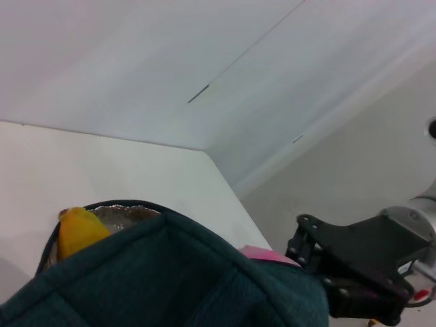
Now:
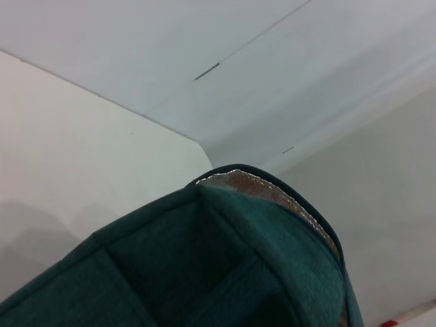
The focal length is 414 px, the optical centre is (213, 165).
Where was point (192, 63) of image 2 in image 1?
[181, 90]
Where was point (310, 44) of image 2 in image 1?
[296, 50]
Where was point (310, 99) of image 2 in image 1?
[308, 93]
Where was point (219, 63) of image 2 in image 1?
[208, 84]
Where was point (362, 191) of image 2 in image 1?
[378, 167]
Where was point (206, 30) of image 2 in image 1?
[189, 62]
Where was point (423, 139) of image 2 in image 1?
[434, 108]
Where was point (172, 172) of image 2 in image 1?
[177, 190]
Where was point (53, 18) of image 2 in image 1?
[44, 86]
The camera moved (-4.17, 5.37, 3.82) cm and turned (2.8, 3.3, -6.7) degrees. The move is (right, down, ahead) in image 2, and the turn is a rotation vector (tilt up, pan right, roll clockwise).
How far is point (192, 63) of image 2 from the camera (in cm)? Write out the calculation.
Match in image 1: (181, 90)
Lens distortion: small
With the camera's turn undone = (181, 90) rotated by (-2.8, -3.3, 6.7) degrees = (165, 106)
Shift in y = 106 - 63 = 43 px
Pixels from centre = 106 - 165 = -59 px
Depth = (focal length * move down - pixels from centre * move ahead) / shift = (414 * 5.37 - (-59) * 3.82) / 43 = (2223.18 - (-225.38)) / 43 = 2448.56 / 43 = 56.9 cm
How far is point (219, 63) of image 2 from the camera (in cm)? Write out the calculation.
Match in image 1: (208, 84)
Lens distortion: small
With the camera's turn undone = (208, 84) rotated by (-2.8, -3.3, 6.7) degrees = (193, 103)
Shift in y = 103 - 63 = 40 px
Pixels from centre = 103 - 165 = -62 px
Depth = (focal length * move down - pixels from centre * move ahead) / shift = (414 * 5.37 - (-62) * 3.82) / 40 = (2223.18 - (-236.84)) / 40 = 2460.02 / 40 = 61.5 cm
